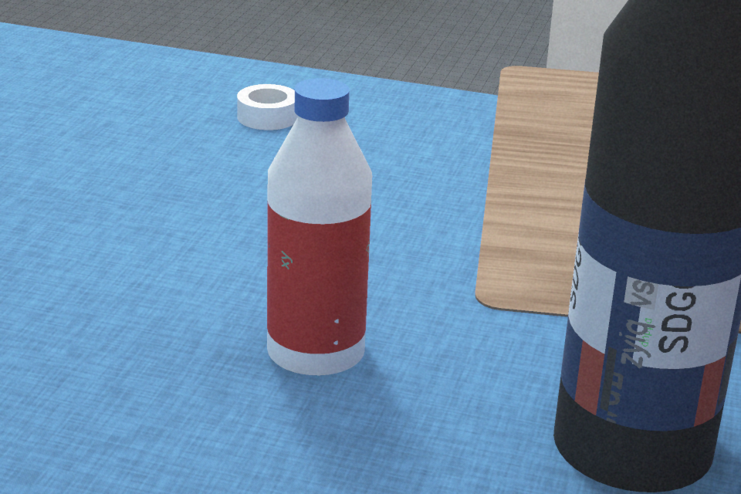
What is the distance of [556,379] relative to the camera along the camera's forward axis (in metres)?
0.824

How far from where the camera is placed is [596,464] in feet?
2.417

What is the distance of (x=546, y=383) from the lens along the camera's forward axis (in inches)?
32.27

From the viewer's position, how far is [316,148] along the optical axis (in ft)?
2.492

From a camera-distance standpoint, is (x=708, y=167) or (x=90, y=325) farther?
(x=90, y=325)

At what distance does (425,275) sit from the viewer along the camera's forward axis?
92.5 centimetres

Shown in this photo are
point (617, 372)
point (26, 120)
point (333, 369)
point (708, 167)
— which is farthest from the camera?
point (26, 120)

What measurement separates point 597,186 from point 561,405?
137 millimetres

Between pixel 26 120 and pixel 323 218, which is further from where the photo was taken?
pixel 26 120

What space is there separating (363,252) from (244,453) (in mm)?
134

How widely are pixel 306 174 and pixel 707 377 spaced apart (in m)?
0.238

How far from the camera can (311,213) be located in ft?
2.513

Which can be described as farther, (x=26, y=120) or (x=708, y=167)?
(x=26, y=120)

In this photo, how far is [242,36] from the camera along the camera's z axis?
3.911m

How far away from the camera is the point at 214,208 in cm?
99.8

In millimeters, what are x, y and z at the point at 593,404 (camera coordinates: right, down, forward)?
(116, 82, 723)

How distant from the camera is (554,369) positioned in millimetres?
833

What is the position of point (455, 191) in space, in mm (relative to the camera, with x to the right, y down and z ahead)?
(63, -42, 1036)

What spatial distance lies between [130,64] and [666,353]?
2.233 feet

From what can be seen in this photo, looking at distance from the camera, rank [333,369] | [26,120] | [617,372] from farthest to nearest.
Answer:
[26,120] → [333,369] → [617,372]

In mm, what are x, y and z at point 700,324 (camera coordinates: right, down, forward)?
(162, 38, 686)

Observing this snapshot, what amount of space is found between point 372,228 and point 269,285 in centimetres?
18.4

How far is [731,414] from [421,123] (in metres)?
0.428
